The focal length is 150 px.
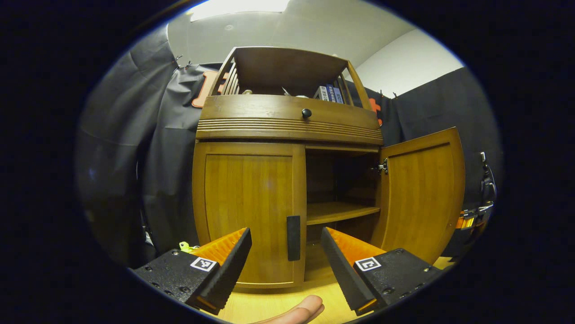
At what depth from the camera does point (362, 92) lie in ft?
1.44

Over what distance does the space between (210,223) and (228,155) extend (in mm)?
176

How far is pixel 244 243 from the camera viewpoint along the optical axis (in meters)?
0.12

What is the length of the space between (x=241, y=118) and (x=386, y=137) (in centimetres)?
105.5

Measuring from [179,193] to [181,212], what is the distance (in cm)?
11.7

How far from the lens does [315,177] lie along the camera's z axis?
66.5cm

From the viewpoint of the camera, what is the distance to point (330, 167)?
67.8 centimetres

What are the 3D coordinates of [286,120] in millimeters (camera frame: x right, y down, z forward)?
(0, -122, 331)

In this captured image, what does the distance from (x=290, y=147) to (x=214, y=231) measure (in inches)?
10.93

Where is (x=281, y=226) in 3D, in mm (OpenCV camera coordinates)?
(-11, 150, 286)

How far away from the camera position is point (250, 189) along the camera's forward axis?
291 mm

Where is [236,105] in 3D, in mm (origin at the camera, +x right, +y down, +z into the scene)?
(-126, -171, 318)

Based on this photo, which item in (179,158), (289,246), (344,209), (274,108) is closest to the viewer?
(289,246)

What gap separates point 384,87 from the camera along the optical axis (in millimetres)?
1040

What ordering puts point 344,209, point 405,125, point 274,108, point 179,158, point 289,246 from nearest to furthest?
1. point 289,246
2. point 274,108
3. point 344,209
4. point 179,158
5. point 405,125

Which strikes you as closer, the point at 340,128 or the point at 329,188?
the point at 340,128

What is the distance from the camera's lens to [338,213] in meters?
0.38

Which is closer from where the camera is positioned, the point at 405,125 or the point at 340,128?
the point at 340,128

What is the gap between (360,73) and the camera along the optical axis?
4.614ft

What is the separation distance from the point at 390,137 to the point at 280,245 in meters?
1.13

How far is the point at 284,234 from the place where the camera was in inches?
11.14

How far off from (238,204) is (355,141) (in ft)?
1.11
